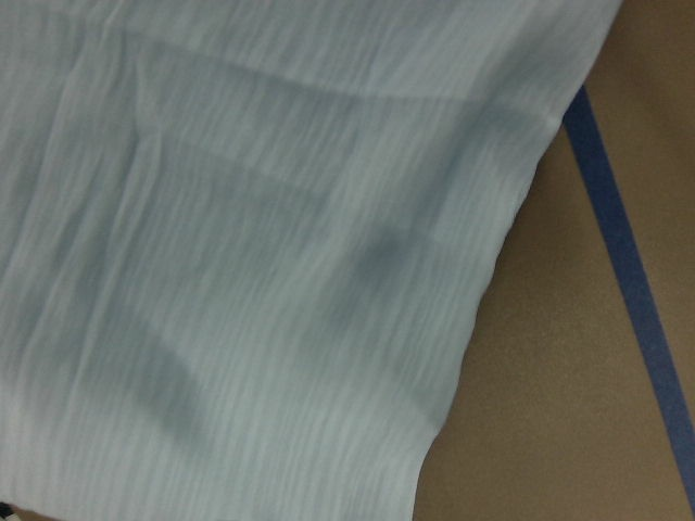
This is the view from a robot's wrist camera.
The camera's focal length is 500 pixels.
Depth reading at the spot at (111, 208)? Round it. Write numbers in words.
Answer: Seven inches
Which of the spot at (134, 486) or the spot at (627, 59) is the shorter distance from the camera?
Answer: The spot at (627, 59)
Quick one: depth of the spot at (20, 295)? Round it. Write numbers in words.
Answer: Seven inches
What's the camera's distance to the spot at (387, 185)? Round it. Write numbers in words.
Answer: Seven inches
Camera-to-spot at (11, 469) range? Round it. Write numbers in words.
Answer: Seven inches
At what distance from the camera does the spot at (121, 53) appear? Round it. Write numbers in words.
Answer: Six inches
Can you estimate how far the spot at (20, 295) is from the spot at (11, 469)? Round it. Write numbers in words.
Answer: Three inches
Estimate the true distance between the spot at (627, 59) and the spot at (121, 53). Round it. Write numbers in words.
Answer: Six inches
